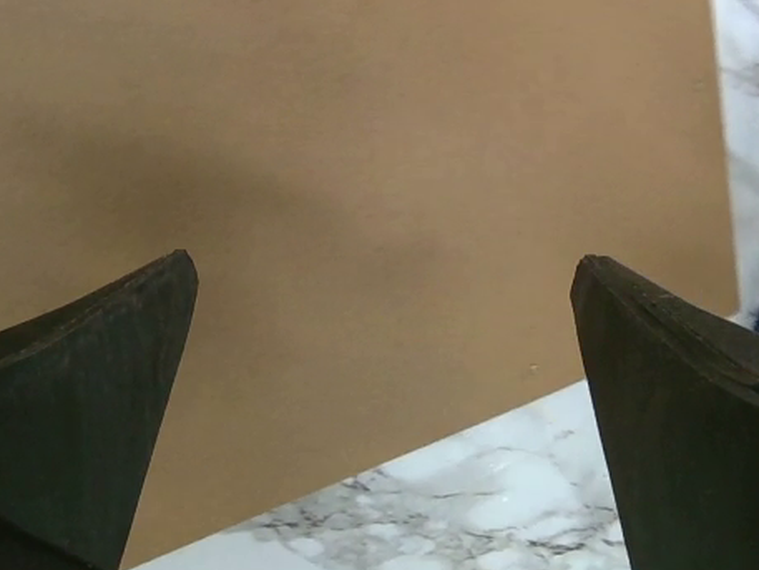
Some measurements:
how far do I still have to push forward to be even with the brown board near [364, 45]
10 cm
right of the claw: the brown board near [364, 45]? (yes/no)
no
